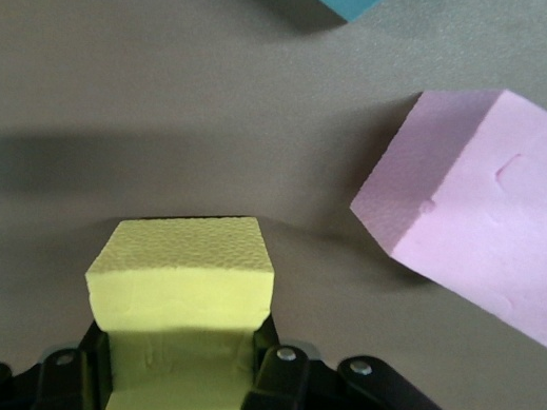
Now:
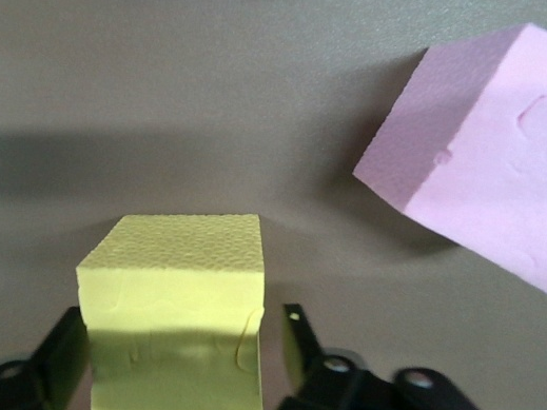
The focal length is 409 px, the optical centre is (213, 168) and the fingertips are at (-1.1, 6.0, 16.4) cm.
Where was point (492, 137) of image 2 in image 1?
[473, 190]
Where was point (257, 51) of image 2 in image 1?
[261, 91]
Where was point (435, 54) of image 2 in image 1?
[428, 100]
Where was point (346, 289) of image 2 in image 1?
[342, 313]
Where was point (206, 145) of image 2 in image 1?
[208, 161]
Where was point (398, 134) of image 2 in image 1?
[391, 175]
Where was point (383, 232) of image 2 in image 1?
[377, 262]
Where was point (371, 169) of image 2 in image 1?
[366, 206]
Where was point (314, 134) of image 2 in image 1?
[314, 169]
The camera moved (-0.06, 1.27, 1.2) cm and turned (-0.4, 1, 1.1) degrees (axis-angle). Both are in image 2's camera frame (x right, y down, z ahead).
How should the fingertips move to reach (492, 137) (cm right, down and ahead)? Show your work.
Same point in image 1: (473, 190)
Lens distortion: small
Corrected for the turn = (473, 190) rotated by (0.4, -1, -1.1) degrees = (463, 182)
Disparity in y = 182 - 137 = 45 px
Pixels from centre = 182 - 168 = 14 px
Depth = (focal length × move down - pixels from centre × move ahead) / disparity = (409 × 1.27 - 14 × 1.2) / 45 = (519.43 - 16.8) / 45 = 502.63 / 45 = 11.2 cm
Right of the camera = (x - centre x) × depth / focal length = (492 - 213) × 11.2 / 409 = 7.6 cm
Down from the camera = (y - centre y) × depth / focal length = (137 - 168) × 11.2 / 409 = -0.8 cm
From the fingertips = (right, down, depth) - fingertips = (7.6, -0.8, 11.2) - (-1.1, 6.0, 16.4) = (8.7, -6.8, -5.2) cm
Is that point where the fingertips would close? no
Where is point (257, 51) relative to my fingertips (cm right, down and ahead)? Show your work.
Same point in image 1: (261, 91)
Lens distortion: small
Corrected for the turn = (261, 91) rotated by (0.4, -1, -1.1) degrees = (252, 87)
Disparity in y = 87 - 51 = 36 px
Pixels from centre = 87 - 168 = -81 px
Depth = (focal length × move down - pixels from centre × move ahead) / disparity = (409 × 1.27 - (-81) × 1.2) / 36 = (519.43 - (-97.2)) / 36 = 616.63 / 36 = 17.1 cm
Right of the camera = (x - centre x) × depth / focal length = (257 - 213) × 17.1 / 409 = 1.8 cm
Down from the camera = (y - centre y) × depth / focal length = (51 - 168) × 17.1 / 409 = -4.9 cm
From the fingertips = (right, down, depth) - fingertips = (1.8, -4.9, 17.1) - (-1.1, 6.0, 16.4) = (2.9, -10.9, 0.7) cm
Is that point where the fingertips would close? no
